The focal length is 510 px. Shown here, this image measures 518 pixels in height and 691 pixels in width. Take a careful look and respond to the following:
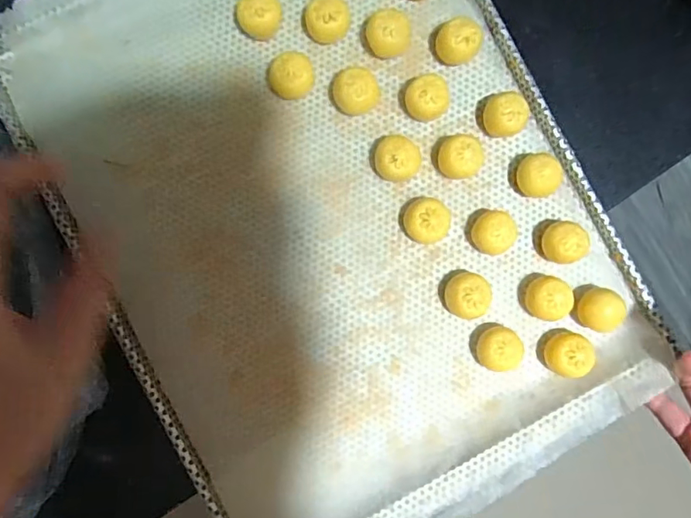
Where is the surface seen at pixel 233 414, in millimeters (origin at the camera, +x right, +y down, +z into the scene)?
(-70, 97, 320)

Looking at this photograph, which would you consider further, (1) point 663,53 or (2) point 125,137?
(1) point 663,53

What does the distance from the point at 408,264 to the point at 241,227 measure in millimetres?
112

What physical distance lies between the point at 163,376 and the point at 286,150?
0.163 m

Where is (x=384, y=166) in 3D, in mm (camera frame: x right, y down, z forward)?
(24, -57, 320)

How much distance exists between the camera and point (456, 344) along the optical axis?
33.8cm

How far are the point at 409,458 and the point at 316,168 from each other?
0.196 metres

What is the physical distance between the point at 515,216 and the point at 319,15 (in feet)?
0.596

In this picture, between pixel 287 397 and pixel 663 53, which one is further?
pixel 663 53

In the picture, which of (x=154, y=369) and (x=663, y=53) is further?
(x=663, y=53)

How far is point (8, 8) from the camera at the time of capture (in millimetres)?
309

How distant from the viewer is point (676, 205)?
3.934 ft

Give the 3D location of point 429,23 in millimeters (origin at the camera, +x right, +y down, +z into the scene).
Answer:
(56, -158, 347)

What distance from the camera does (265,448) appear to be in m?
0.321

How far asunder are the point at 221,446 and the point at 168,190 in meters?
0.164

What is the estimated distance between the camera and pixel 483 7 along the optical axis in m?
0.343

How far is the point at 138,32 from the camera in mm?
324

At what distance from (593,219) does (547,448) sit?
0.498 ft

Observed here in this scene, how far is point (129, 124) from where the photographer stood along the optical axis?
32.3cm

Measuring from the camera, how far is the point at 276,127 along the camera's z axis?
1.097 ft

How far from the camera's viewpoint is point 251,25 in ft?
1.042
